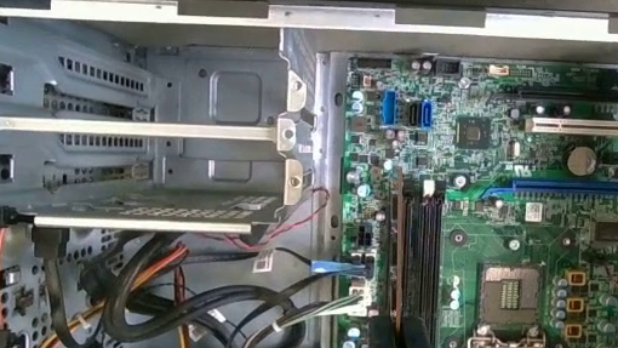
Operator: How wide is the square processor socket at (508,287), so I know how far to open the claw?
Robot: 4.1cm.
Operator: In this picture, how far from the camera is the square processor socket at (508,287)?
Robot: 33.0cm.
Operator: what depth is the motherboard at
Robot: 32.7cm.
